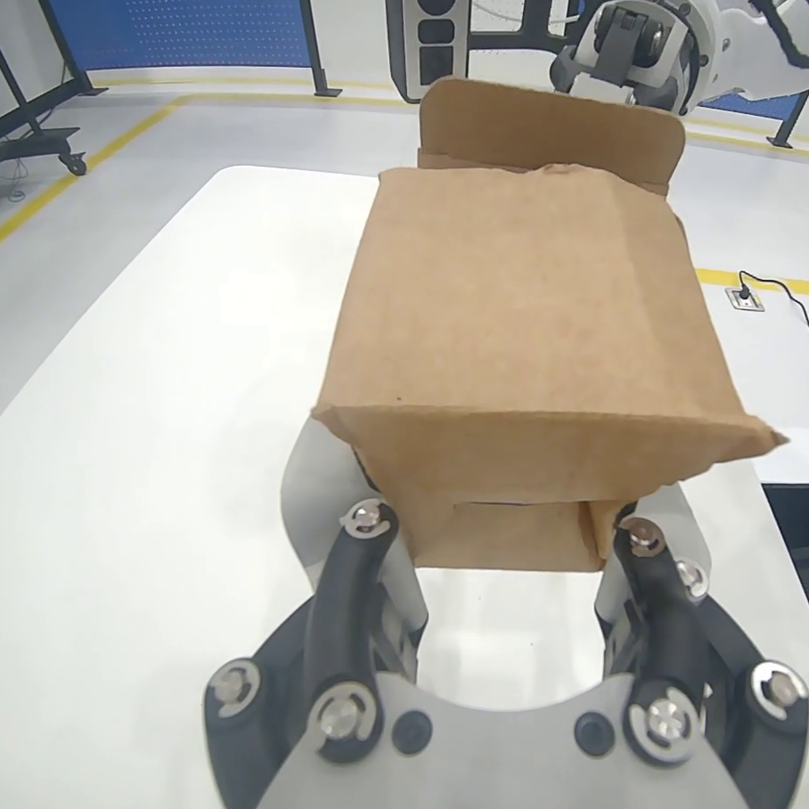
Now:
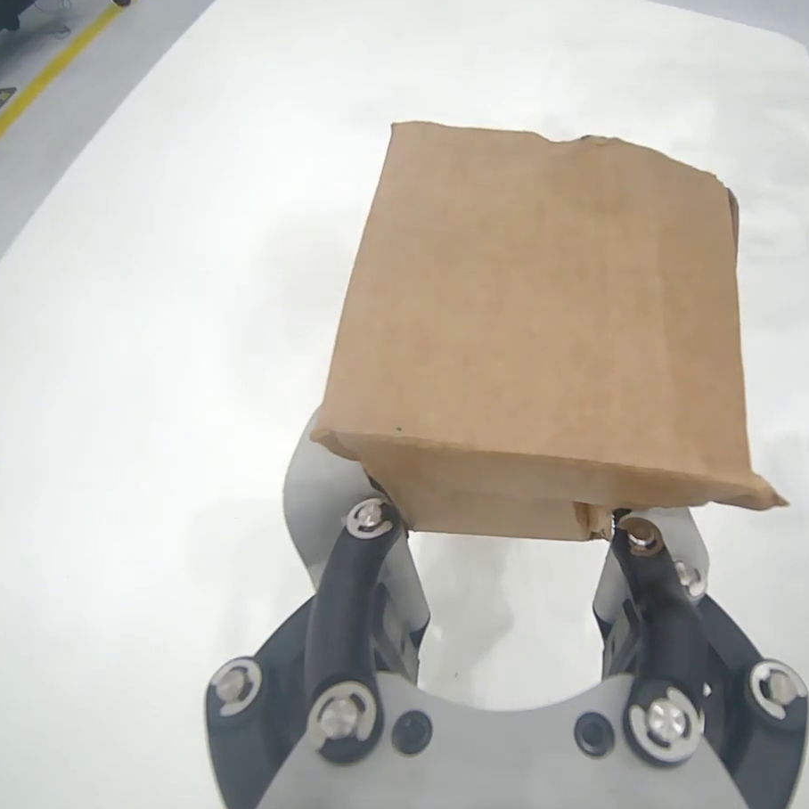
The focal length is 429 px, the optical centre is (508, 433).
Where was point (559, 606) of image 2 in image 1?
[490, 647]
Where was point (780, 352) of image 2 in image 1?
hidden
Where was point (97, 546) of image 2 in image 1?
[101, 642]
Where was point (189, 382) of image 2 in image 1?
[180, 502]
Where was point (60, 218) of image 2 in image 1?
[61, 376]
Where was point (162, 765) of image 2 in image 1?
out of view
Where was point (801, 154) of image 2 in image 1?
hidden
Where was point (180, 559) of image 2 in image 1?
[175, 645]
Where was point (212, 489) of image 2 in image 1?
[202, 586]
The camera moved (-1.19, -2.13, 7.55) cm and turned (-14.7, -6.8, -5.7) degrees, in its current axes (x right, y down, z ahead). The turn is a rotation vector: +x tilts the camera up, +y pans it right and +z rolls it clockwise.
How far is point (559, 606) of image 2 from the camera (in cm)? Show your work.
In image 1: (490, 647)
Lens distortion: small
With the camera's turn undone = (490, 647) rotated by (14.7, 6.8, 5.7) degrees = (526, 523)
Shift in y = 523 - 606 = -83 px
Pixels from centre = 523 - 433 = 90 px
Depth = (focal length × move down - pixels from centre × move ahead) / shift = (429 × (-2.13) - 90 × 7.55) / (-83) = (-913.77 - 679.5) / (-83) = -1593.27 / (-83) = 19.2 cm
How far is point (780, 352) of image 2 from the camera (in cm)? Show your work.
In image 1: hidden, so can't triangulate
Depth ≈ 26.0 cm
